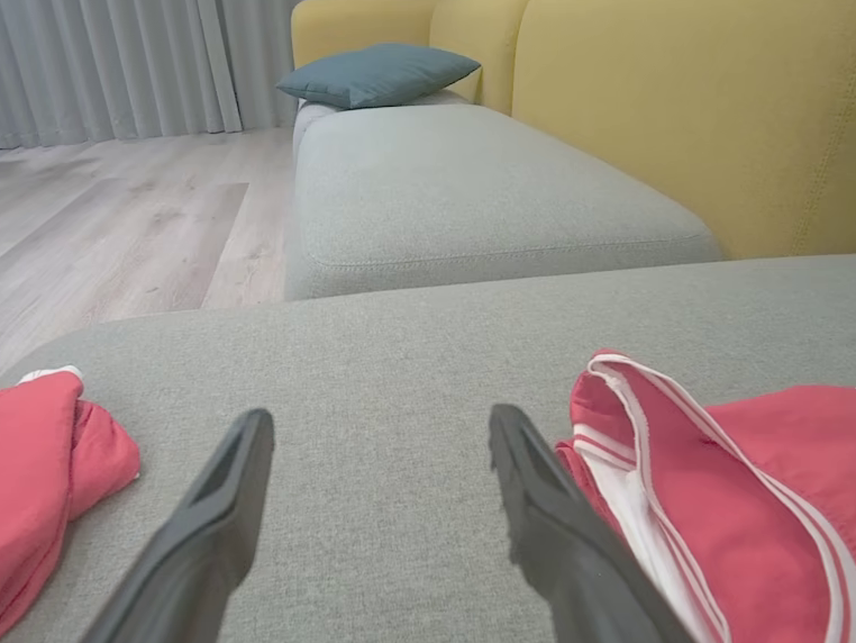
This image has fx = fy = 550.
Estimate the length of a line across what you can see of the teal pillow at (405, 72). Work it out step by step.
Actual size ≈ 65.4 cm
Edge pixels: (278, 88), (478, 63)
Size in pixels = √((478 − 278)² + (88 − 63)²) = 202 px
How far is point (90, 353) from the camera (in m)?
0.438
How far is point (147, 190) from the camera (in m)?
2.339
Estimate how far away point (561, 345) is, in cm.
37.7
